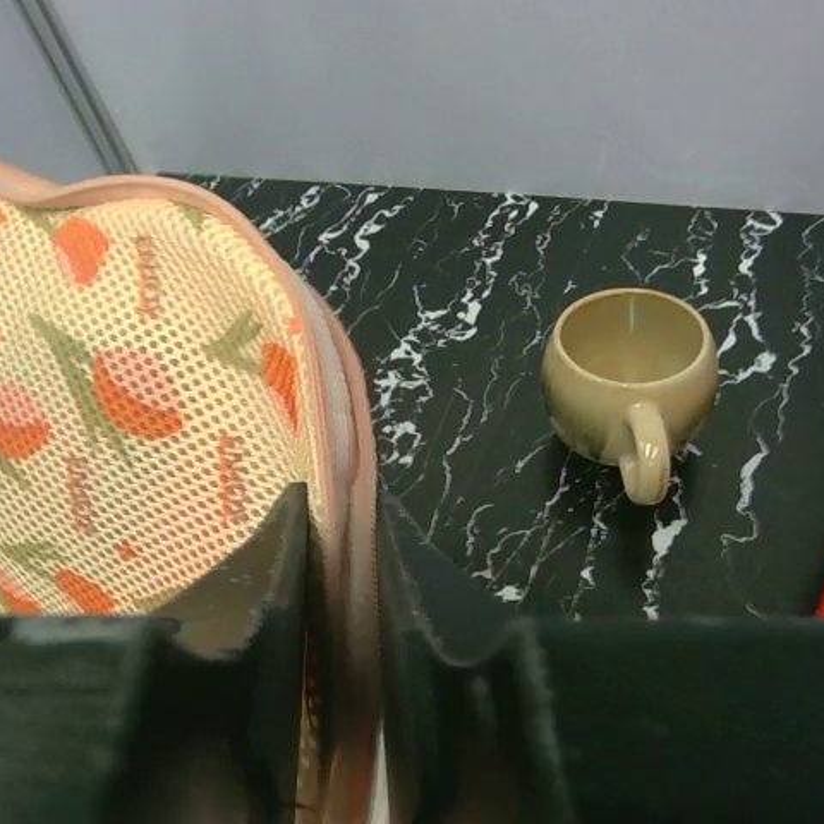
Operator: how wide would u say the beige cup at (630, 352) is
In centimeters, please. Number only.
Robot: 9.8
Operator: Find the distance between the beige cup at (630, 352) and the camera. In centimeters, please. Number only.
Robot: 43.1
